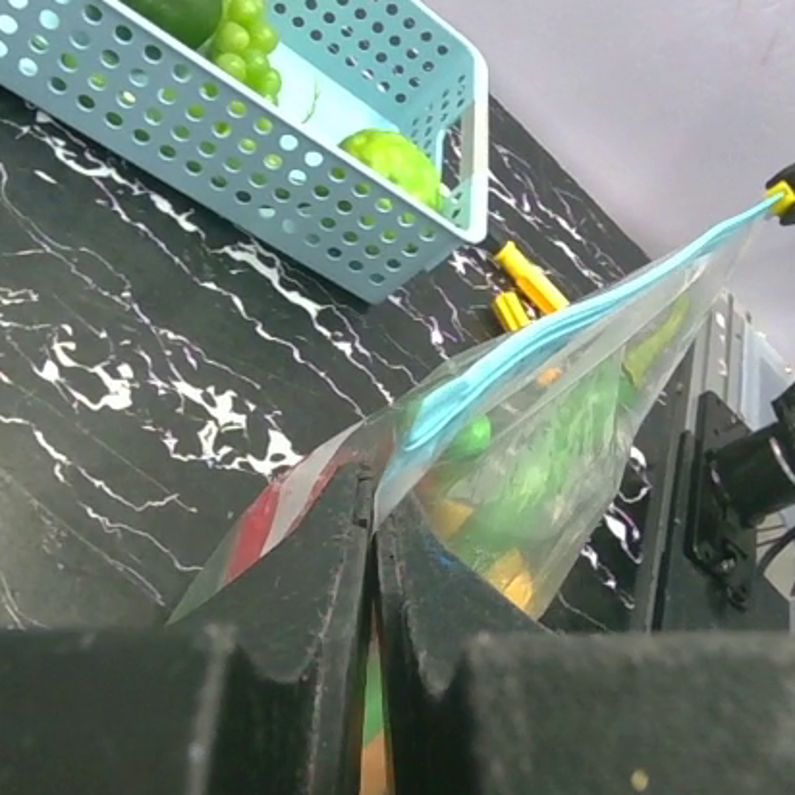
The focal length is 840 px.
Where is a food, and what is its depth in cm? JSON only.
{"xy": [377, 147], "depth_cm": 45.6}
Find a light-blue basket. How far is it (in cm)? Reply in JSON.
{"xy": [377, 64], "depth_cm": 58.7}
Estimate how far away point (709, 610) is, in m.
0.57
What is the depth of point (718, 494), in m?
0.63
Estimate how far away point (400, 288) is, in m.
0.53
